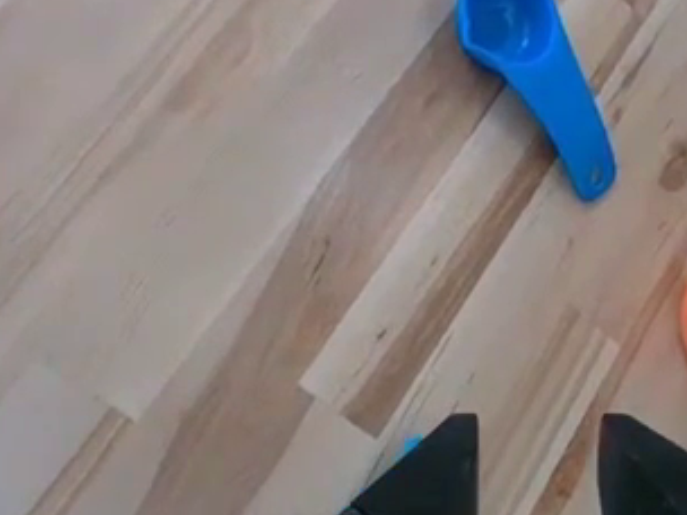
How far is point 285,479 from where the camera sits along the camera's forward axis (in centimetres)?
31.8

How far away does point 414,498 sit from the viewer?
0.074 m

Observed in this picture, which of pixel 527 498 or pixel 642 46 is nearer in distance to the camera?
pixel 527 498

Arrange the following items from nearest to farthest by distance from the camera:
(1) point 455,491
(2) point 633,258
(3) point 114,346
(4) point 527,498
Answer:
(1) point 455,491
(3) point 114,346
(4) point 527,498
(2) point 633,258

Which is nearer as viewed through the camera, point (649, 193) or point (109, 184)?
point (109, 184)

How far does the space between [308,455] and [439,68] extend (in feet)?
0.641

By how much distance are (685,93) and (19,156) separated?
34.1 cm

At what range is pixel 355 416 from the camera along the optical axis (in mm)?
330

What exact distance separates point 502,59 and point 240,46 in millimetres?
121

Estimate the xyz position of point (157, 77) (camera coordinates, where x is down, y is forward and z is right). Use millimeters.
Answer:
(-74, 331, -75)

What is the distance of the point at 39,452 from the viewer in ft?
0.974

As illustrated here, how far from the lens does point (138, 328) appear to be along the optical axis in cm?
31.3

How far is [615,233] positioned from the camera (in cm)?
38.2

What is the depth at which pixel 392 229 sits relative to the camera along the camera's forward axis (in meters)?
0.348

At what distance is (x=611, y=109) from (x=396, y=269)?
15.8cm

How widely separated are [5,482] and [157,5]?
0.200m

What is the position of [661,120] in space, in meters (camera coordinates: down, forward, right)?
(-0.079, 0.401, 0.181)

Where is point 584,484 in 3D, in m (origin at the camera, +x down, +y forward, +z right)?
(0.117, 0.355, 0.123)

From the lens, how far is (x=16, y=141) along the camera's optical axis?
0.313m

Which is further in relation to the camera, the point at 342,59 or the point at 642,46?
the point at 642,46

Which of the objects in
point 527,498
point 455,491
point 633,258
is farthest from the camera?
point 633,258

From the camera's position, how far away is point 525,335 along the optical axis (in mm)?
358

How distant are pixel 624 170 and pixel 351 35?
6.39 inches
